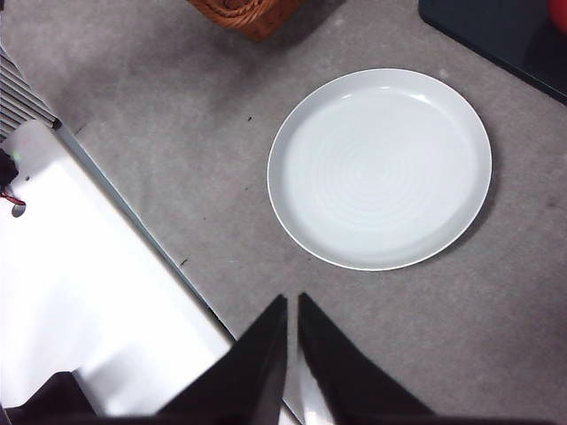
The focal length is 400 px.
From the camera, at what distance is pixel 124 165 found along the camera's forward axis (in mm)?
434

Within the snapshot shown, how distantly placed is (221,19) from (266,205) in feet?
0.594

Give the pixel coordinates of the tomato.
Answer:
(560, 13)

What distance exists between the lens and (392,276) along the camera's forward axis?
32.2 centimetres

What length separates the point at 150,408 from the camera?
340mm

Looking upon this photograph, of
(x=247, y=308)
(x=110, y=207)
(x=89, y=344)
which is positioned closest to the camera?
(x=247, y=308)

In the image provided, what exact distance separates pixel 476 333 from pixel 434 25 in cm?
28.0

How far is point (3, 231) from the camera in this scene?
44.7 cm

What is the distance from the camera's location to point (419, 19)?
39.1cm

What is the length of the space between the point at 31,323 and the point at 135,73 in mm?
295

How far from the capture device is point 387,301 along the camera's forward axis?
1.040 feet

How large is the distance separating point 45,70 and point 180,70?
8.03 inches

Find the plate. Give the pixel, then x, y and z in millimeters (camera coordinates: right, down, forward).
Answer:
[301,116], at (11, -90, 379)

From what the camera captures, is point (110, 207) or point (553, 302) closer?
point (553, 302)

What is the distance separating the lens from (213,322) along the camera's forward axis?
0.352m

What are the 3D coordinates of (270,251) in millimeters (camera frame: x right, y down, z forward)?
(-18, 36, 357)

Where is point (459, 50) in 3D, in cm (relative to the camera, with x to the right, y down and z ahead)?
(15.5, -14.9, 36.9)

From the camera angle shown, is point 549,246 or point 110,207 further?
point 110,207

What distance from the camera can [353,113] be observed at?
373mm

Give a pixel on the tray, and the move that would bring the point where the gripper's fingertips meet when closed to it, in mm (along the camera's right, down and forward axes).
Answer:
(496, 35), offset (183, -187, 235)
